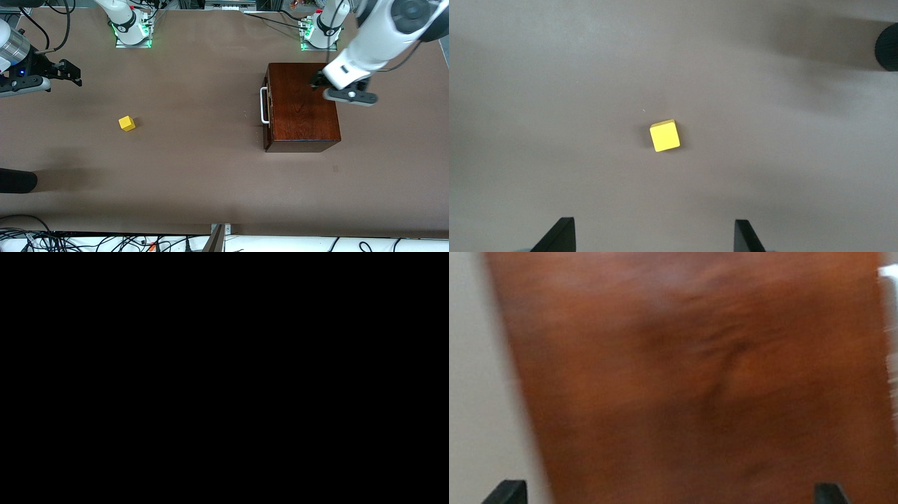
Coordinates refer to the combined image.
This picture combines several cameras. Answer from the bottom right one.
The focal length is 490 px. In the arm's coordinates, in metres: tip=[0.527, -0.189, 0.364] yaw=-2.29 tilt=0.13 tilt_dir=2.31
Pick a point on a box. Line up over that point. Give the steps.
Box: pixel (698, 382)
Going straight down, the gripper lands at: (690, 351)
Gap right in the image ≈ 0.006 m
Gap up in the image ≈ -0.022 m
Image right, in the arm's axes = (cos(yaw), sin(yaw)) = (cos(-2.29), sin(-2.29)) = (-0.659, -0.752)
Image up, in the arm's axes = (-sin(yaw), cos(yaw)) = (0.752, -0.659)
Move = gap right × image right + gap up × image up = 0.006 × (-0.659, -0.752) + (-0.022) × (0.752, -0.659) = (-0.020, 0.010) m
New position = tip + move = (0.527, -0.189) + (-0.020, 0.010) = (0.507, -0.179) m
Distance to move = √((-0.020)² + 0.010²) = 0.022 m
Already lined up (within 0.02 m)? 0.022 ≥ 0.02, so no
